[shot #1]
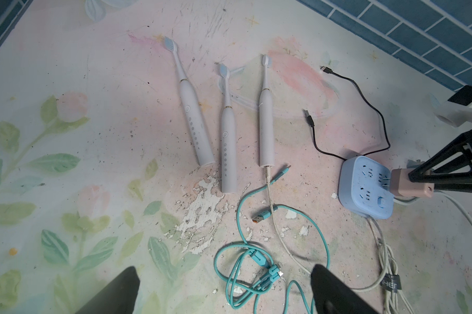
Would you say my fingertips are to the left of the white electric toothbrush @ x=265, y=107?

Yes.

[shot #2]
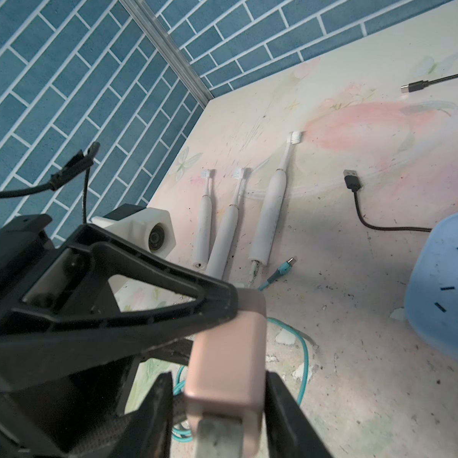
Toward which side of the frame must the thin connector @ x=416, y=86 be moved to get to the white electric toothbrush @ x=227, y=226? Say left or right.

Left.

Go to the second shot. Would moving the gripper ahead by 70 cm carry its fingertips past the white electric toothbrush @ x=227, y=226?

Yes.

